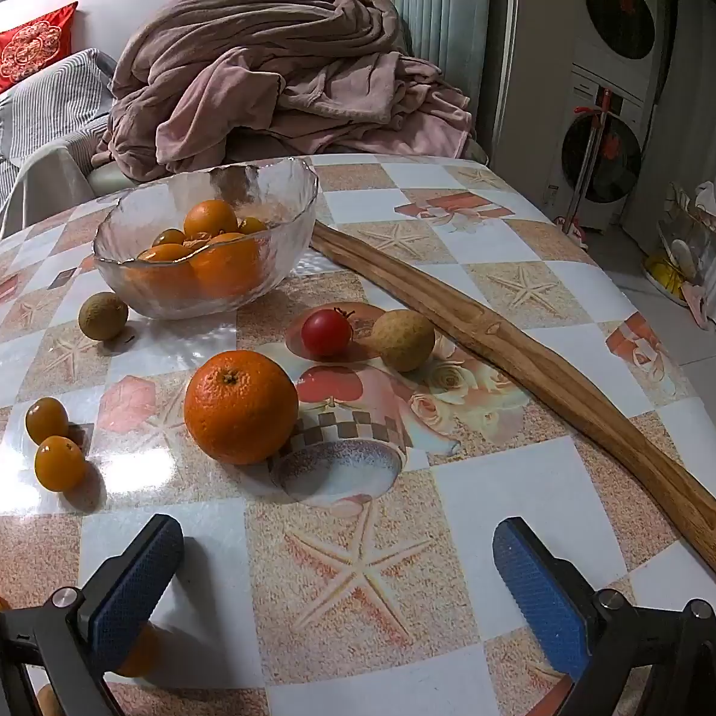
which way does the long wooden board at column 545, row 373 need to move to get to the red cherry tomato at column 327, row 332? left or right? Left.
Taking the long wooden board at column 545, row 373 as reference, does the tan round fruit at column 401, row 336 lie to the right or left of it in the picture? Left.
Fingers open to 5 cm. Is the tan round fruit at column 401, row 336 too wide for them? No.
width of the red cherry tomato at column 327, row 332 more than 5 cm? No.
